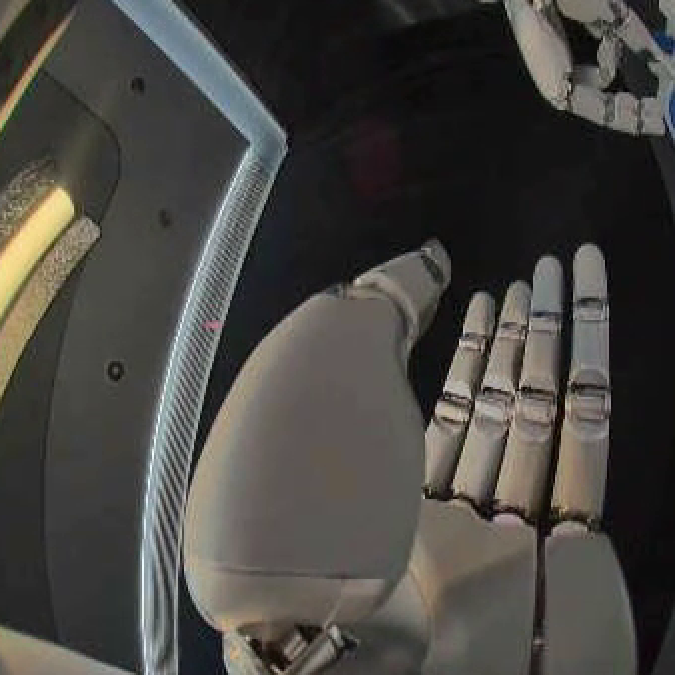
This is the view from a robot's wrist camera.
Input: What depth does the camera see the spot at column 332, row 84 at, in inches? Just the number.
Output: 45.8
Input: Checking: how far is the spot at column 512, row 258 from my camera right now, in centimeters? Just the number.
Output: 54.3
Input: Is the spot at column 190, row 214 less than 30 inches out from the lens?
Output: Nope
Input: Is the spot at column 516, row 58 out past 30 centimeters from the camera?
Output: Yep
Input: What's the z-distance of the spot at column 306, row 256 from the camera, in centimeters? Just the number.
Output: 103.4
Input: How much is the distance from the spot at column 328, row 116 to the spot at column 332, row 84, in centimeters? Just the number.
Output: 13.9
